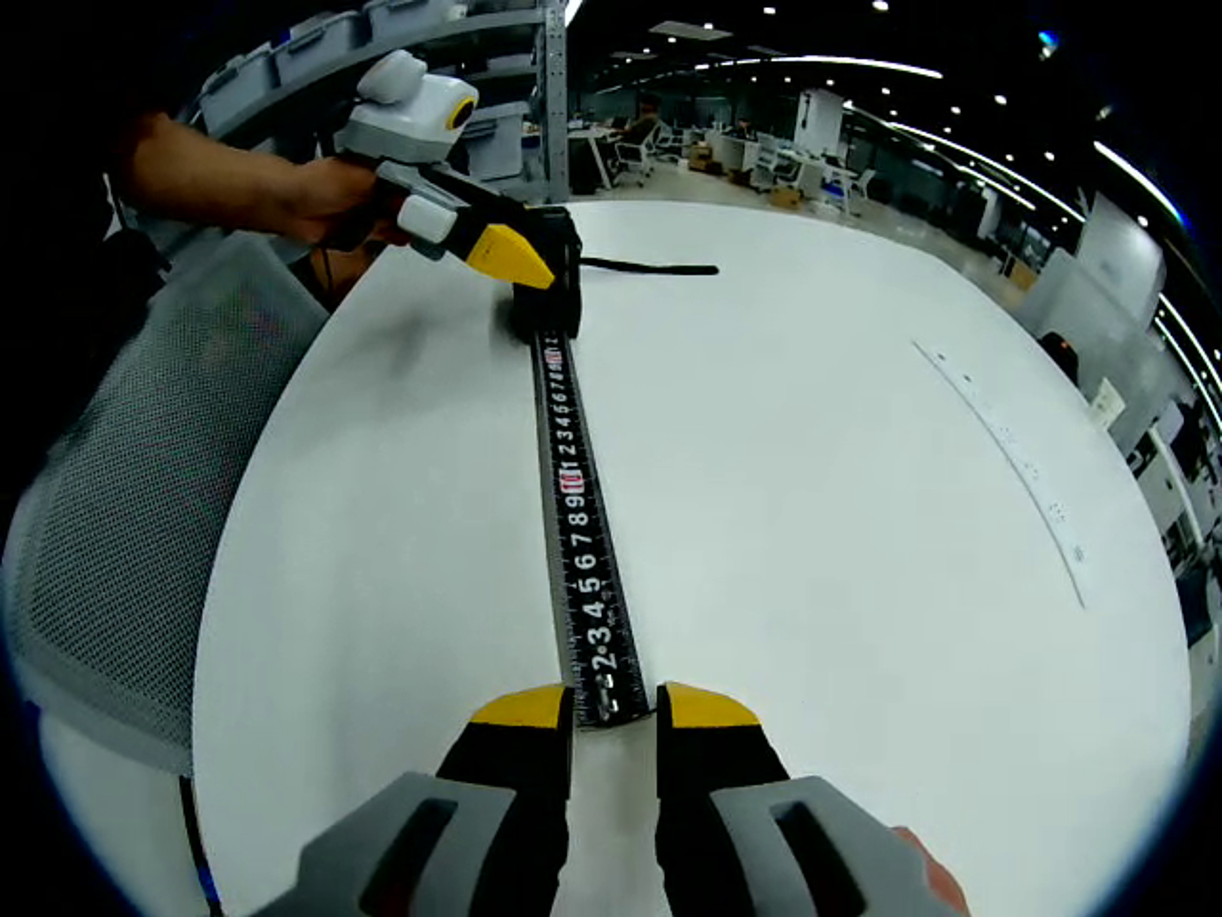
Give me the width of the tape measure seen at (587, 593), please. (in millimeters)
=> roughly 25 millimeters
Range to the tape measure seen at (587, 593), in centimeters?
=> roughly 14.5 centimeters
